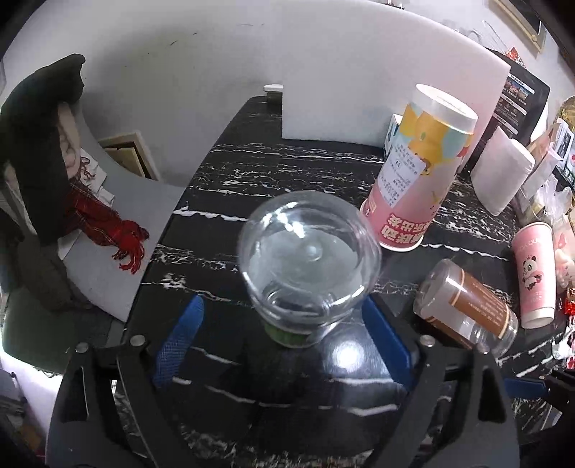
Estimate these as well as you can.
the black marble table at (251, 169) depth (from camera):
312 millimetres
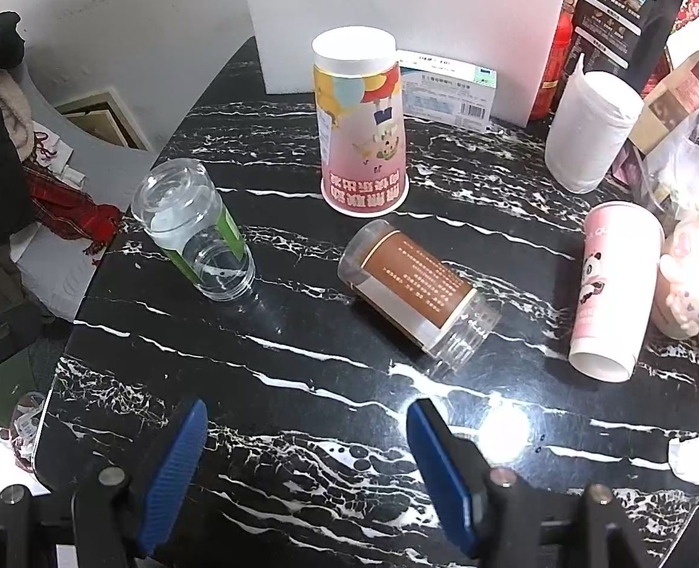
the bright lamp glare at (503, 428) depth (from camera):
261 millimetres
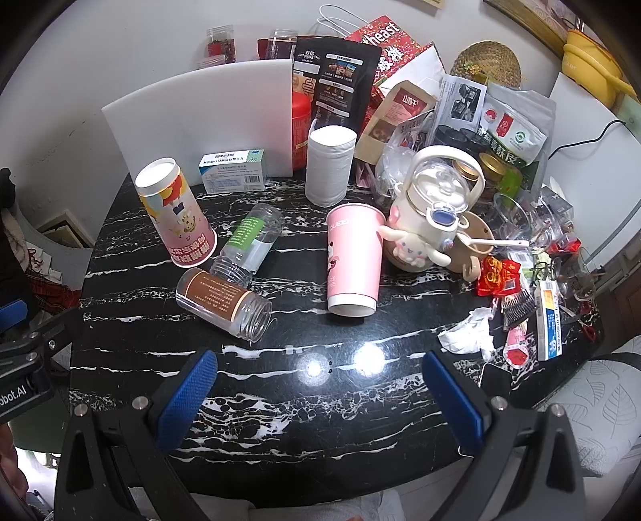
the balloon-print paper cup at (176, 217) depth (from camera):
282 millimetres
